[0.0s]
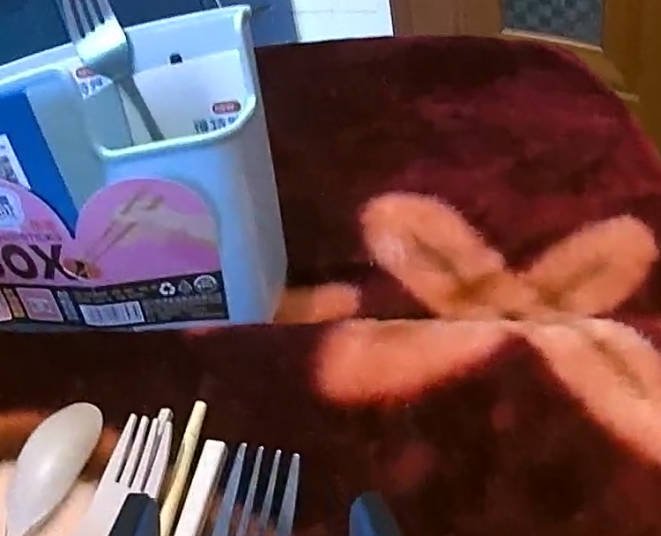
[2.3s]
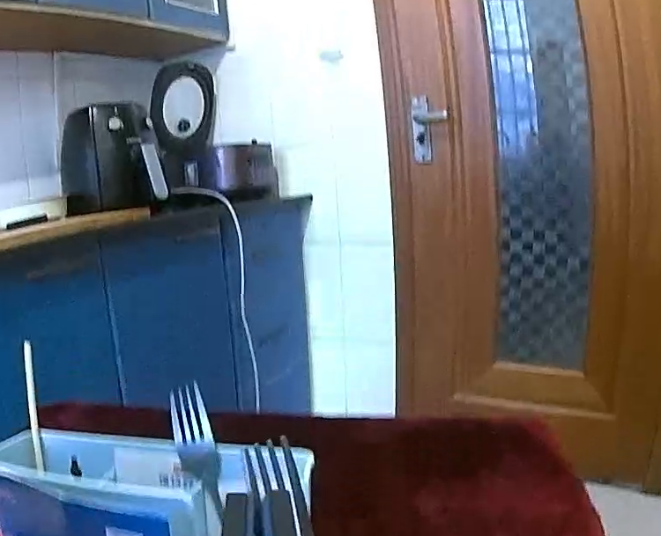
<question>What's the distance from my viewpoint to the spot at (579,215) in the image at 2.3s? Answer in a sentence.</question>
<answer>The camera is 50.7 inches from the spot at (579,215) in the image at 2.3s.</answer>
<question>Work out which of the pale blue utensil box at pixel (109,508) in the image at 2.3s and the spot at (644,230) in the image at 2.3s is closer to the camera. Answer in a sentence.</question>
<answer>It looks like the pale blue utensil box at pixel (109,508) in the image at 2.3s is nearer.</answer>
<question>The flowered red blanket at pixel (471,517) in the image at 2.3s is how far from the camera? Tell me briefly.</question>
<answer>14.3 inches, roughly.</answer>
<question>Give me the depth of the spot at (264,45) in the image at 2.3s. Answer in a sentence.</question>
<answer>It's about 62.5 inches away.</answer>
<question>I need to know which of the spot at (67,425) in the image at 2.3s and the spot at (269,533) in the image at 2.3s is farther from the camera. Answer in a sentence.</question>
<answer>I think the spot at (67,425) in the image at 2.3s.</answer>
